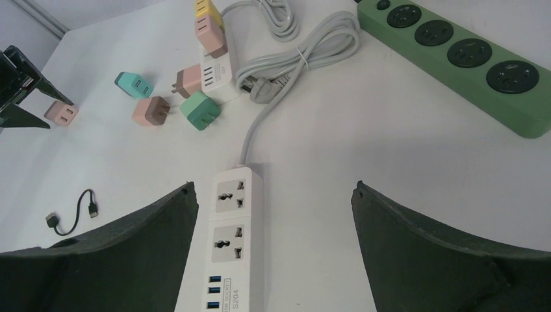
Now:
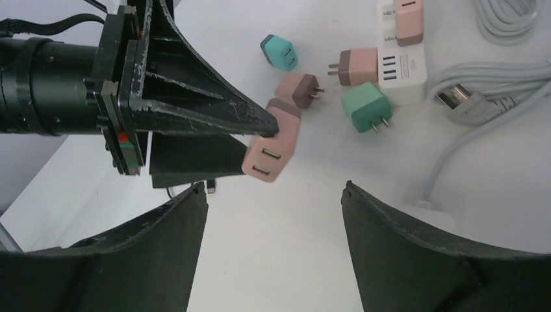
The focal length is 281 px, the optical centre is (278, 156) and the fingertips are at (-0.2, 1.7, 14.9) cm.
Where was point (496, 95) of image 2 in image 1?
[278, 77]
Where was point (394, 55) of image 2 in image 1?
[210, 66]
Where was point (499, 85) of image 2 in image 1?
[274, 70]
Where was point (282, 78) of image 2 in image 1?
[137, 105]
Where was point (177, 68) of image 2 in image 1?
out of view
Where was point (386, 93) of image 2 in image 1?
[210, 95]
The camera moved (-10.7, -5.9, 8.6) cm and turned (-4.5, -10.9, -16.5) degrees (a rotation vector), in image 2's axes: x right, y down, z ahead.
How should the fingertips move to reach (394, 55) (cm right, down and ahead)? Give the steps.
In image 1: (210, 66)
Lens distortion: small
Without the rotation = (210, 66) rotated by (4.5, 10.9, 16.5) degrees = (294, 35)
Parallax in x = 294 - 394 = -100 px
Pixels from centre = 294 - 278 = 16 px
Depth = (focal length · move right - pixels from centre · move ahead) / parallax = (281 · (-10.7) - 16 · 8.6) / (-100) = (-3006.7 - 137.6) / (-100) = -3144.3 / (-100) = 31.4 cm
Right of the camera = (x - centre x) · depth / focal length = (394 - 278) · 31.4 / 281 = 13.0 cm
Down from the camera = (y - centre y) · depth / focal length = (55 - 156) · 31.4 / 281 = -11.3 cm
Offset = (right, down, depth) - fingertips = (13.0, -11.3, 31.4) - (-0.2, 1.7, 14.9) = (13.2, -13.0, 16.5) cm
Would closing now pinch that exact spot? no
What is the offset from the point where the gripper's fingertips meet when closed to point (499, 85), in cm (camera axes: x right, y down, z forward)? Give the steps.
In image 1: (274, 70)
Lens distortion: small
Without the rotation = (274, 70) rotated by (4.5, 10.9, 16.5) degrees = (357, 53)
Parallax in x = 357 - 499 = -142 px
Pixels from centre = 357 - 278 = 79 px
Depth = (focal length · move right - pixels from centre · move ahead) / parallax = (281 · (-10.7) - 79 · 8.6) / (-142) = (-3006.7 - 679.4) / (-142) = -3686.1 / (-142) = 26.0 cm
Right of the camera ≈ 20.8 cm
Down from the camera ≈ -6.6 cm
Offset = (right, down, depth) - fingertips = (20.8, -6.6, 26.0) - (-0.2, 1.7, 14.9) = (21.0, -8.3, 11.1) cm
Would closing now pinch that exact spot? no
